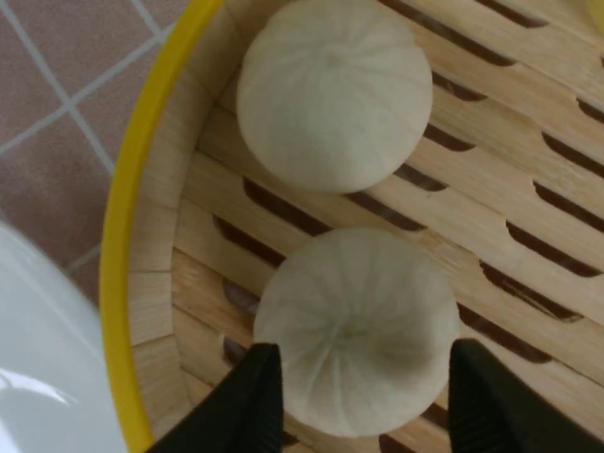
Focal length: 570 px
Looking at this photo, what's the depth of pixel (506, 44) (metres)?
0.173 metres.
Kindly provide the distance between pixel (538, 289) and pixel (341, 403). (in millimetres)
73 millimetres.
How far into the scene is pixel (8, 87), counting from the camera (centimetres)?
21.9 centimetres.
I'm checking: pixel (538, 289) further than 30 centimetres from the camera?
No.
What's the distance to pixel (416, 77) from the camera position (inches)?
5.9 inches.
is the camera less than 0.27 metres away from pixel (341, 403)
Yes.
